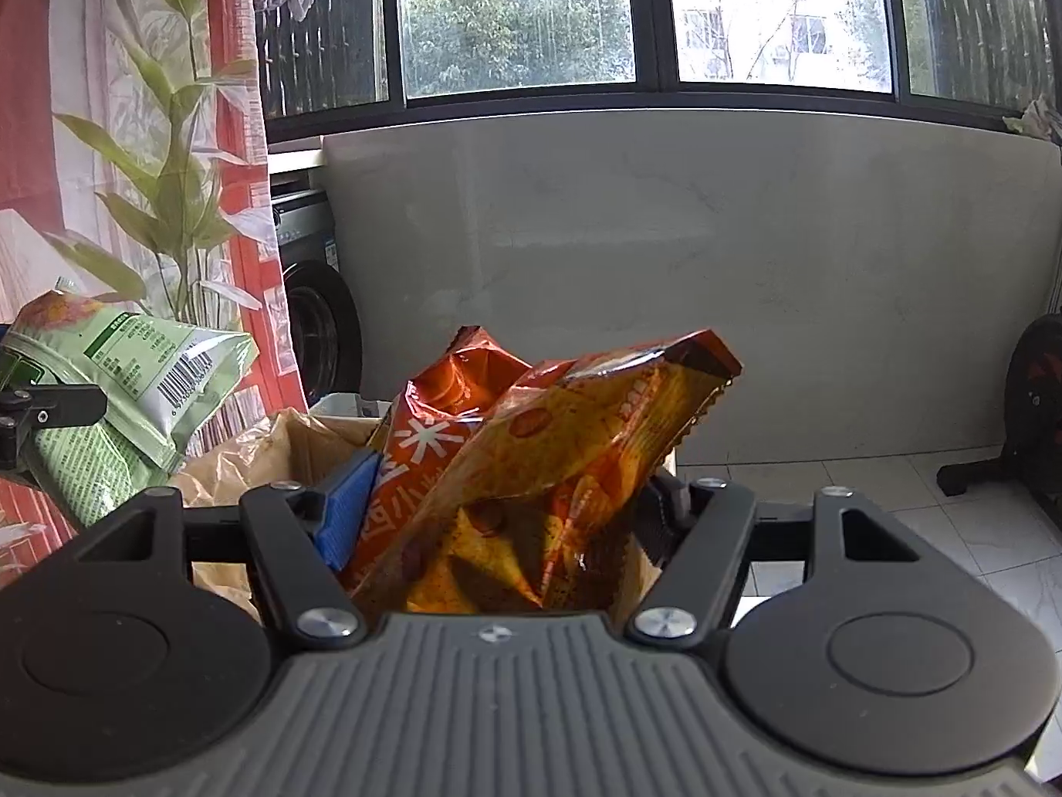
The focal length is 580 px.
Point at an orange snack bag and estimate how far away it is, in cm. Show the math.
Location: (537, 463)
Opposite edges: (480, 426), (628, 543)
Size in the image = √((628 - 480)² + (543 - 426)²) = 189 px
True size ≈ 3.8 cm
Distance = focal length × true size / size in the image = 580 × 3.8 / 189 = 11.7 cm
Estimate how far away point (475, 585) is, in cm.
9.8
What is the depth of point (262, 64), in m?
1.675
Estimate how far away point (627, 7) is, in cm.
138.2
